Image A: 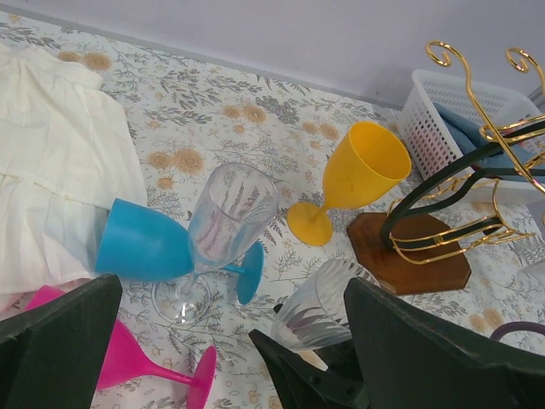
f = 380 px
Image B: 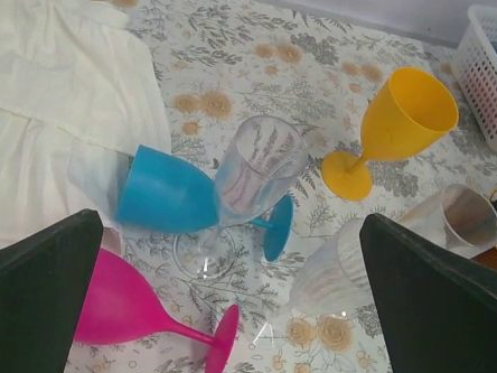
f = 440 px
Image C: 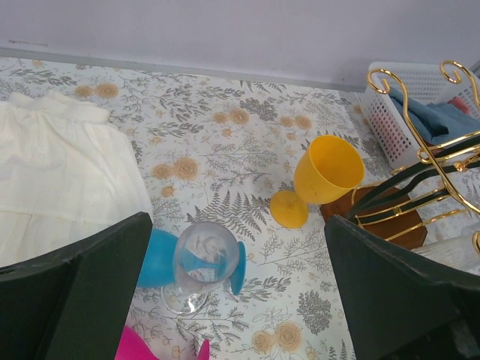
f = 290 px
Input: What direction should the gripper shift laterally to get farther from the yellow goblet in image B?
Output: Left.
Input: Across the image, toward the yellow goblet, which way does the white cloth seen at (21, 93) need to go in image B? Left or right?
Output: Right.
